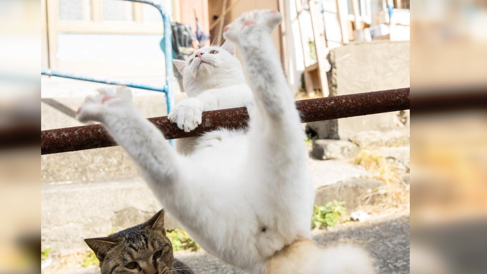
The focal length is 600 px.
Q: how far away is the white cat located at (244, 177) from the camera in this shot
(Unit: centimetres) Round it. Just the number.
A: 114
